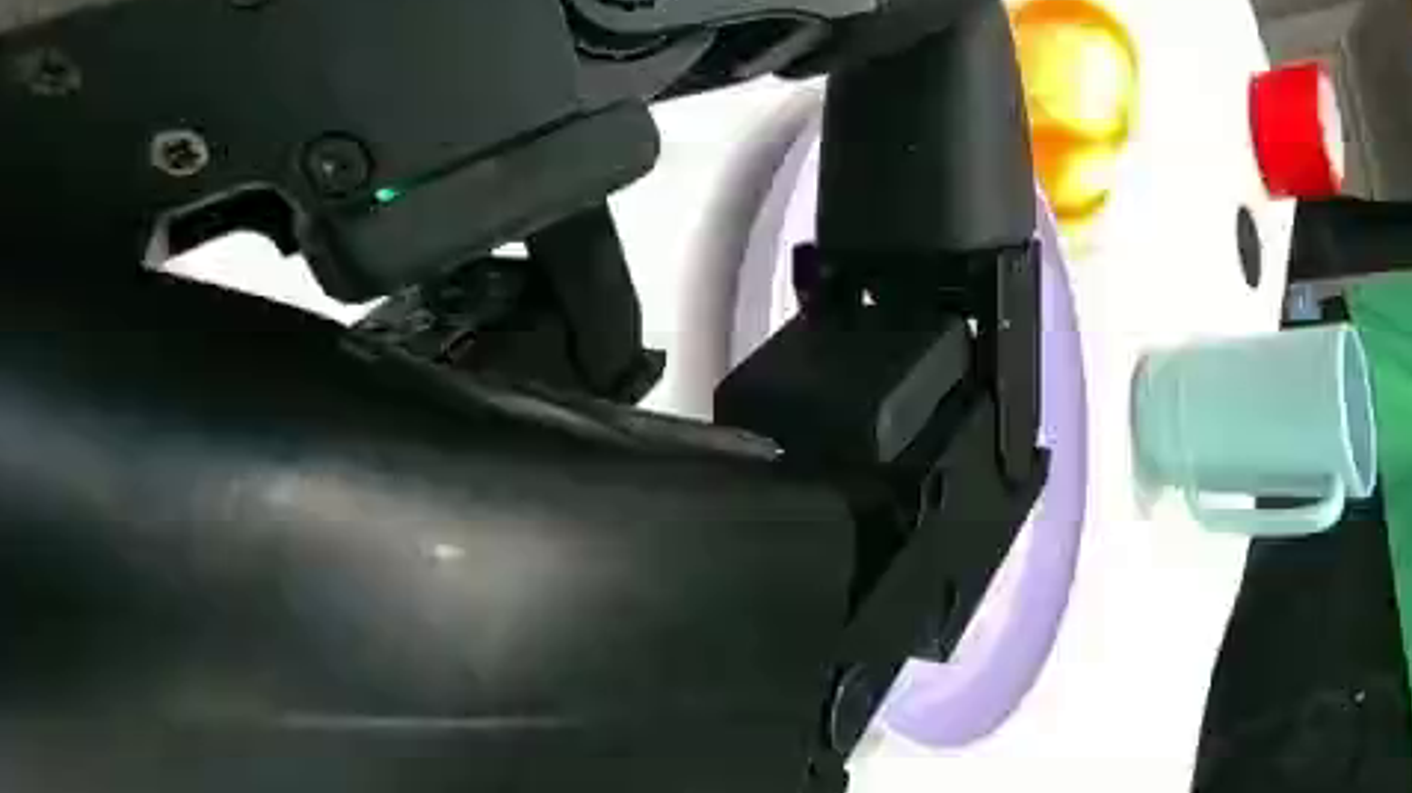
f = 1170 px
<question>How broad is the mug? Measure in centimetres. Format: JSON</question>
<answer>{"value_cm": 10.7}</answer>
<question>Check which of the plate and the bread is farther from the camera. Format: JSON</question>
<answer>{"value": "bread"}</answer>
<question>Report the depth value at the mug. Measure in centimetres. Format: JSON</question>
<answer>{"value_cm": 50.8}</answer>
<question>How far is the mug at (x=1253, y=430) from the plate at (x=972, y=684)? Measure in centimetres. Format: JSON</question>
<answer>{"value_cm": 22.2}</answer>
